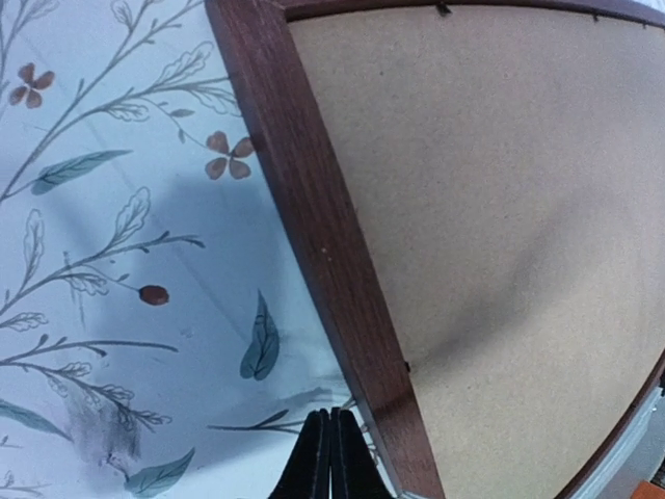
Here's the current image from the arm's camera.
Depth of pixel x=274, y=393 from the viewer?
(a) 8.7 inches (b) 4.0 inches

(b) 4.0 inches

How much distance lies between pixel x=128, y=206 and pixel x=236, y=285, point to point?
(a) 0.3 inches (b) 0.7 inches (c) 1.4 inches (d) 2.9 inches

(c) 1.4 inches

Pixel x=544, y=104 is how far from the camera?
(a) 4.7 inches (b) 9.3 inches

(a) 4.7 inches

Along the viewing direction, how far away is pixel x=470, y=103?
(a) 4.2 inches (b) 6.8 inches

(a) 4.2 inches

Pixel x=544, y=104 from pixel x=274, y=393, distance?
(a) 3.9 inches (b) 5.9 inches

(b) 5.9 inches

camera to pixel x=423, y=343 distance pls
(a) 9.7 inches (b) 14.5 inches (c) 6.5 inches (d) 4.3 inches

(d) 4.3 inches

